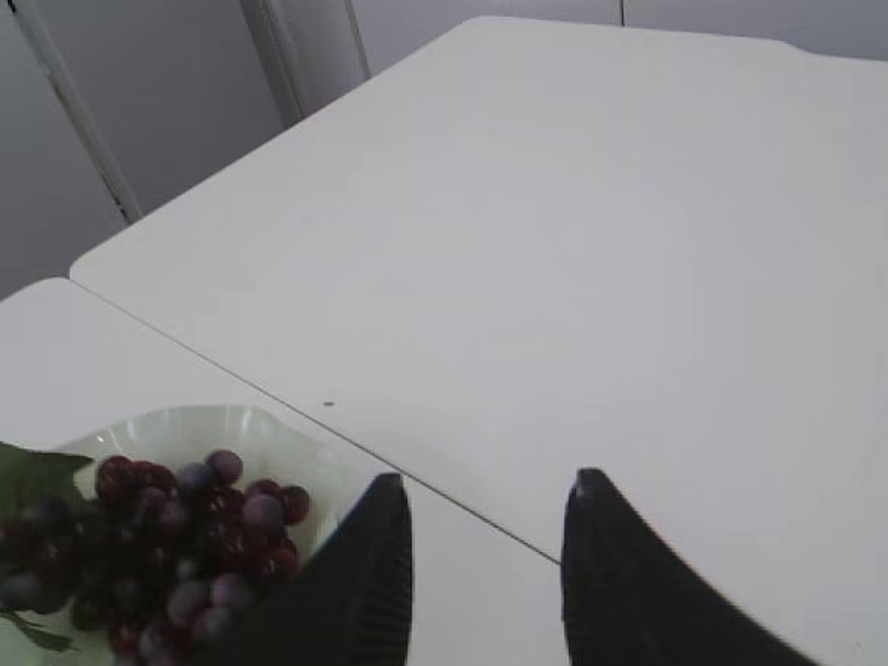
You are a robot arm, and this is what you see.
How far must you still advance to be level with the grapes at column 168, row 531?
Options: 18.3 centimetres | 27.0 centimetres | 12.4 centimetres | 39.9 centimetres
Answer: 18.3 centimetres
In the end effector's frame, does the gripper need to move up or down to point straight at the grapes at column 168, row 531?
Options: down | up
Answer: down
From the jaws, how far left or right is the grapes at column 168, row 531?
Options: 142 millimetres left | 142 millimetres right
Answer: 142 millimetres left
